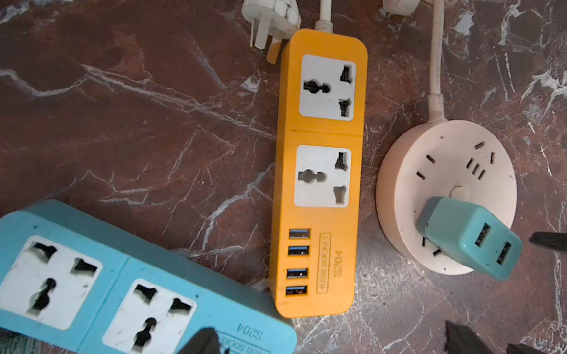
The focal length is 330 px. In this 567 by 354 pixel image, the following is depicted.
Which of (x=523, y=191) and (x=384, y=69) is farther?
(x=523, y=191)

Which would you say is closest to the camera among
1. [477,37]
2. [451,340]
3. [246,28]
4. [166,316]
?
[451,340]

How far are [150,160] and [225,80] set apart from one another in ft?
0.207

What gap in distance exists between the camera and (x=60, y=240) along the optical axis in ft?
0.581

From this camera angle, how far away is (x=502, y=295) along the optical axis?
25.5 centimetres

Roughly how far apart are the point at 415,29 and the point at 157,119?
188 millimetres

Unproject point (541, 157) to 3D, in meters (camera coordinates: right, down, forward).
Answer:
(0.224, -0.015, 0.254)

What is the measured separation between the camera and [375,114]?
22.9 cm

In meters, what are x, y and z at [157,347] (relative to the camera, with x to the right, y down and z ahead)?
(-0.063, 0.082, 0.187)

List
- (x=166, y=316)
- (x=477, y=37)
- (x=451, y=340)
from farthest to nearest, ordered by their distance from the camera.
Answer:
(x=477, y=37) → (x=166, y=316) → (x=451, y=340)

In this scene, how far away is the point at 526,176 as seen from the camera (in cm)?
25.2

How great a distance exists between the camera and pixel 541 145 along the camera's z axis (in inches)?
9.97

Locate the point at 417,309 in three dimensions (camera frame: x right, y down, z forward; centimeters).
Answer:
(10.4, 9.5, 24.4)

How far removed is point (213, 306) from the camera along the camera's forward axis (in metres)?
0.190

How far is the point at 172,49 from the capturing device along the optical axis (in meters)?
0.207

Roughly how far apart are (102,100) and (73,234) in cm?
7.2

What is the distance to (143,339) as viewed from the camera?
0.191 m

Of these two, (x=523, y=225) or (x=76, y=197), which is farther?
(x=523, y=225)

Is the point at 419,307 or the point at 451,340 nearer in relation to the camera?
the point at 451,340

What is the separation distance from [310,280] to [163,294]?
0.257 ft

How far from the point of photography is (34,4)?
0.643 feet

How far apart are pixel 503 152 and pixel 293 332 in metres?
0.183

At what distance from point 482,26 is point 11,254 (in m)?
0.325
